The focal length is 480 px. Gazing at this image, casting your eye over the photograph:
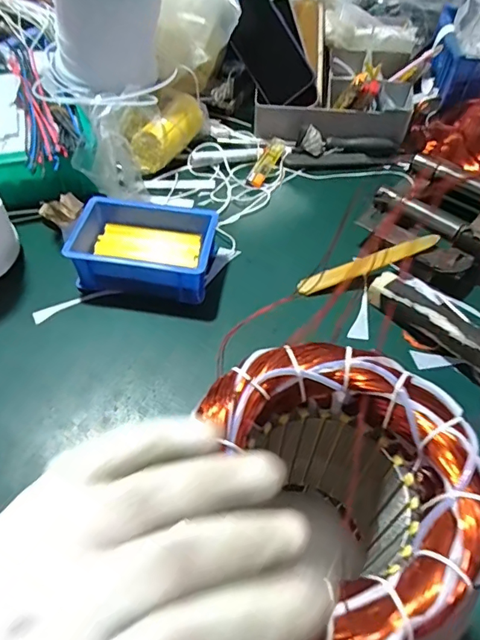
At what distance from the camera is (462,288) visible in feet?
1.763

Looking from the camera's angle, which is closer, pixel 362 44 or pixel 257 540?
pixel 257 540

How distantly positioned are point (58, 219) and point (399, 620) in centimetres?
52.2

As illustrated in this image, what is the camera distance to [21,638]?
147 mm

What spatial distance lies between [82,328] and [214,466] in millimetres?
366

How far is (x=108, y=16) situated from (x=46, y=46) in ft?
0.459

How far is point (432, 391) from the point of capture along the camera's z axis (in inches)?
9.39

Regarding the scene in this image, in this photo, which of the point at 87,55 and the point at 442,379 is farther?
the point at 87,55

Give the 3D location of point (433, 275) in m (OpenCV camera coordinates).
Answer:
(0.218, -0.050, 0.539)

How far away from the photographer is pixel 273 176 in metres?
0.648

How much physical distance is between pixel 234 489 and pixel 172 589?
0.037 m

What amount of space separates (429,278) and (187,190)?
12.55 inches

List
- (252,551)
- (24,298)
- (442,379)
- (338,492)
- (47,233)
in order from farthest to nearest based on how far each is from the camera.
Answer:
(47,233)
(24,298)
(442,379)
(338,492)
(252,551)

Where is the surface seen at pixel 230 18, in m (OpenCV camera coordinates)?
(-0.013, -0.389, 0.619)

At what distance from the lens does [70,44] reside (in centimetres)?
59.8

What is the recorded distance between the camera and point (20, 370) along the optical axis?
461mm

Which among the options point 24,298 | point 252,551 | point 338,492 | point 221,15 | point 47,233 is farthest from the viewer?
point 221,15

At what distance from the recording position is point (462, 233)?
20.68 inches

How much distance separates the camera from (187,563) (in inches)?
5.84

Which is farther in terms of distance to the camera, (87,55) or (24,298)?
(87,55)

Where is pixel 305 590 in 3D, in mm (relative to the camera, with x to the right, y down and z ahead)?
(20, 84, 150)

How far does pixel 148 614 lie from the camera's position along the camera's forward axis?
0.470ft
